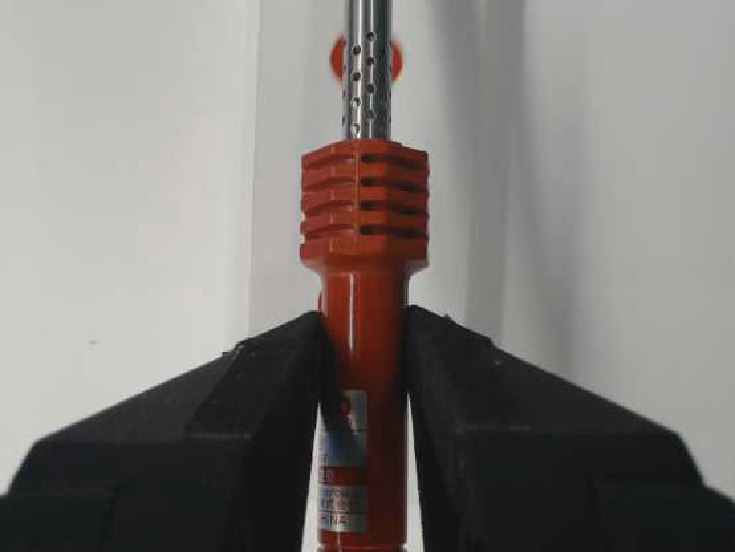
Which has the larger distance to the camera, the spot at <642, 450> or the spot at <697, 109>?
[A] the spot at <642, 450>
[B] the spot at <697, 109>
[B] the spot at <697, 109>
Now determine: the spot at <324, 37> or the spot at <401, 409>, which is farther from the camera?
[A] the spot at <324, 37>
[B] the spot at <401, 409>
[A] the spot at <324, 37>
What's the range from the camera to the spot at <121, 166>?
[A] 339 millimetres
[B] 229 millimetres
[B] 229 millimetres
